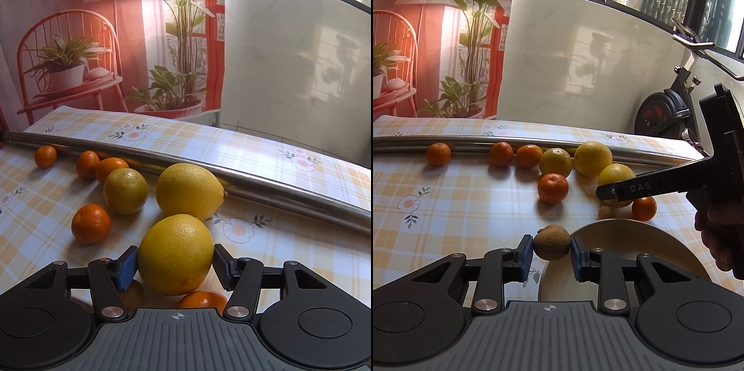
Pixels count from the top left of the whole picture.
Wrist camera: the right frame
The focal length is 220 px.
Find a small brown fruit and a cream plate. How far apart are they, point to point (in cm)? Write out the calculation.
Small brown fruit: at (551, 242), depth ≈ 13.9 cm
Cream plate: at (648, 242), depth ≈ 23.8 cm
Gap across the image ≈ 12.0 cm
Depth gap = 23.8 − 13.9 = 9.9 cm
Total distance = √(gap across the image² + depth gap²) = √(12.0² + 9.9²) = 15.6 cm
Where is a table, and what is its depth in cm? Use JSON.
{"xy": [379, 213], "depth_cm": 20.6}
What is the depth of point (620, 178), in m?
0.275
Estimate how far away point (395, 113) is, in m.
0.660
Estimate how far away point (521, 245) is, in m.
0.124
